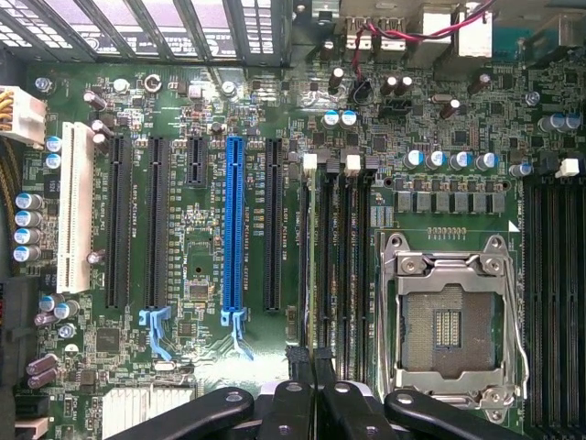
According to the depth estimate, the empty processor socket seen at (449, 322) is 7.6 inches from the camera.
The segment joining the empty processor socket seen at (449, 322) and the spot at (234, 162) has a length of 5.6 inches.
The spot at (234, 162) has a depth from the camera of 7.4 inches.
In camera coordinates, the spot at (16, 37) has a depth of 6.8 inches.
